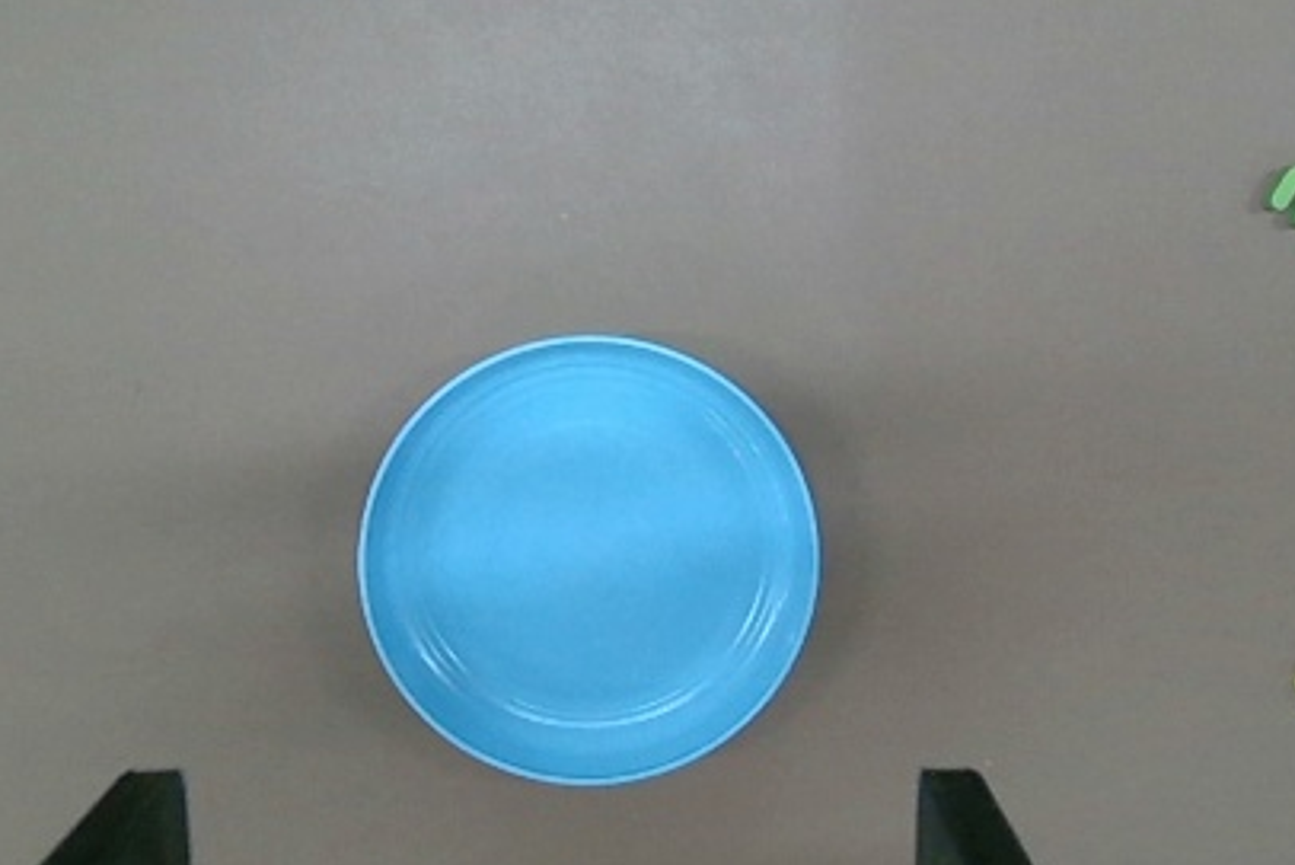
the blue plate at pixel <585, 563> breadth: 19.7cm
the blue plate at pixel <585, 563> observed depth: 54.9cm
